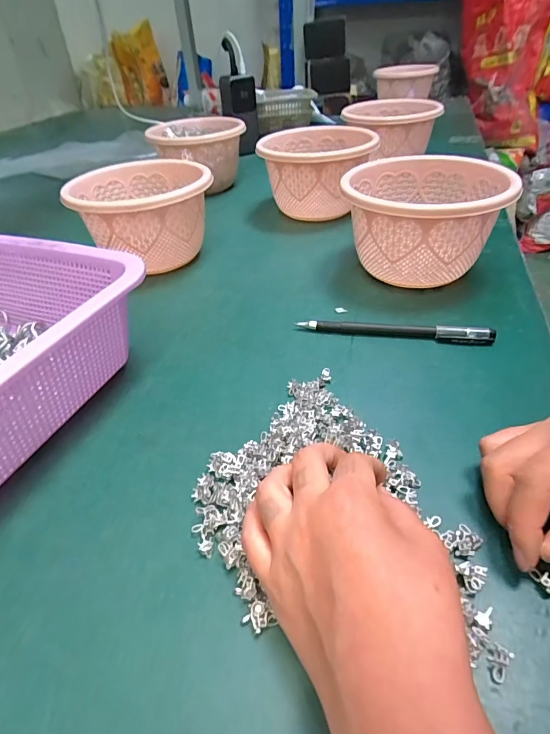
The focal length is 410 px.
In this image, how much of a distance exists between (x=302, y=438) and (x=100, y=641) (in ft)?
0.454

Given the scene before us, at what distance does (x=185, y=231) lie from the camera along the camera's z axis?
1.359ft

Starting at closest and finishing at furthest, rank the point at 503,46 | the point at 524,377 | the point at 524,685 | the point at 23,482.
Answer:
the point at 524,685 → the point at 23,482 → the point at 524,377 → the point at 503,46

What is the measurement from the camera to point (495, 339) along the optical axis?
31.9cm

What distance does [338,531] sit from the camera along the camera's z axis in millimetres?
150

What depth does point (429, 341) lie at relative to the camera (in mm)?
327

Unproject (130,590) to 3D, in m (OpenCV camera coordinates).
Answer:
(-0.069, 0.107, 0.196)

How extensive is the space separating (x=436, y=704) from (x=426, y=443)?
0.508 ft

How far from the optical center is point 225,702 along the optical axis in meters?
0.163

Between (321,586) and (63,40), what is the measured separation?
2435 millimetres

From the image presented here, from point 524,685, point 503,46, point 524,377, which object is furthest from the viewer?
point 503,46

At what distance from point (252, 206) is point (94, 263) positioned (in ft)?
1.075

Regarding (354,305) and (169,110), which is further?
(169,110)

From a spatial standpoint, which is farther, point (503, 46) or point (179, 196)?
point (503, 46)

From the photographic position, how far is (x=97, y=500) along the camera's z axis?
0.773ft

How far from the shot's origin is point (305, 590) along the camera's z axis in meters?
0.153

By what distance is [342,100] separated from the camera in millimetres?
1023

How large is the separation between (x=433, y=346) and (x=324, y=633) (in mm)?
237

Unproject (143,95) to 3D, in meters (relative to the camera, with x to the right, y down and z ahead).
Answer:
(-0.650, -1.334, 2.020)

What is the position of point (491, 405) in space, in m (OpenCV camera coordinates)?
(0.145, 0.026, 0.275)

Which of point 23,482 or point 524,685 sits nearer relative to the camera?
point 524,685

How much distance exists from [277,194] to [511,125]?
1.951 m

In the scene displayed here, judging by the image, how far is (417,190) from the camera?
42.9 cm
